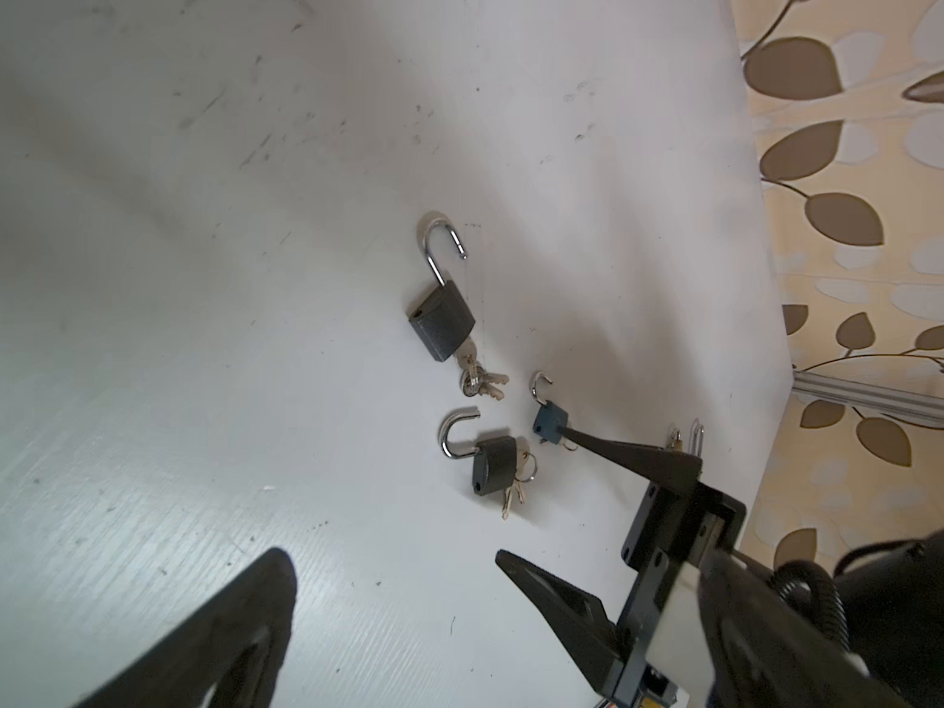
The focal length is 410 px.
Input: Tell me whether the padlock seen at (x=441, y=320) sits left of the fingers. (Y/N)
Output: Y.
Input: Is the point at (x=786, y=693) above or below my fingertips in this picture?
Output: The point at (x=786, y=693) appears below the fingertips in the picture.
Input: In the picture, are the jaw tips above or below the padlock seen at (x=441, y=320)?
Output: The jaw tips appear below the padlock seen at (x=441, y=320) in the picture.
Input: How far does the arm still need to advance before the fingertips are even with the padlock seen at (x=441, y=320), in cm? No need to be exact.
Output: Along the tool axis, the padlock seen at (x=441, y=320) sits beyond the tool tip by 14 centimetres.
